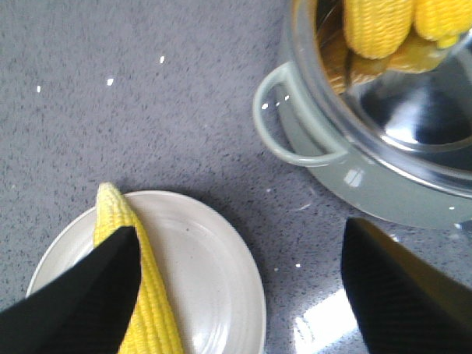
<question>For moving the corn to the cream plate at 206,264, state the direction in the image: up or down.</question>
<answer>Down</answer>
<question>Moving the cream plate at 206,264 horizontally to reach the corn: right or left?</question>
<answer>Right</answer>
